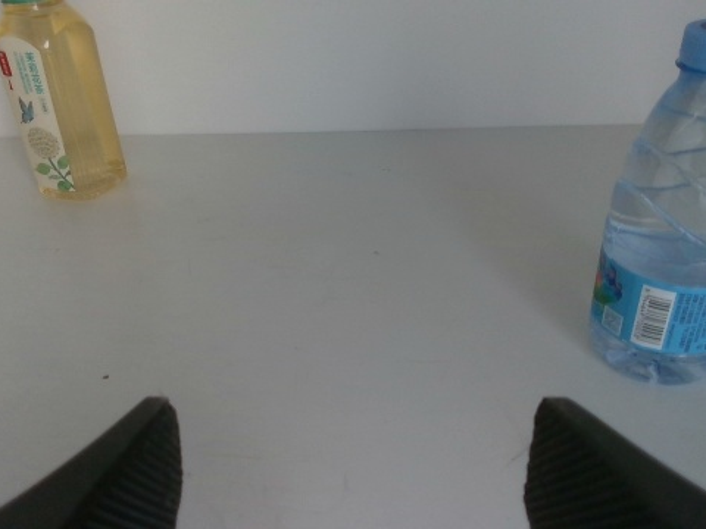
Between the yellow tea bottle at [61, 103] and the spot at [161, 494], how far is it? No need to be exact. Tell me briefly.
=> The distance is about 449 mm.
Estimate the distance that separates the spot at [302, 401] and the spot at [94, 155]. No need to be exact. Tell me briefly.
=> I get 298 mm.
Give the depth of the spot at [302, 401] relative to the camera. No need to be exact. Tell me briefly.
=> Somewhere near 336 mm.
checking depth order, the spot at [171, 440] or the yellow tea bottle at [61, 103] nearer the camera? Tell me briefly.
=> That's the spot at [171, 440].
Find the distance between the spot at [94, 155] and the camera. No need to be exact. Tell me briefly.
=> Roughly 518 mm from the viewpoint.
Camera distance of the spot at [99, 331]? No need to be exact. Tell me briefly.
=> Depth: 386 mm.
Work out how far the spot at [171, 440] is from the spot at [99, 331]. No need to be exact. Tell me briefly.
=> approx 302 mm
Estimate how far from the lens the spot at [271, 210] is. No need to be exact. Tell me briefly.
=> I'd estimate 502 mm.
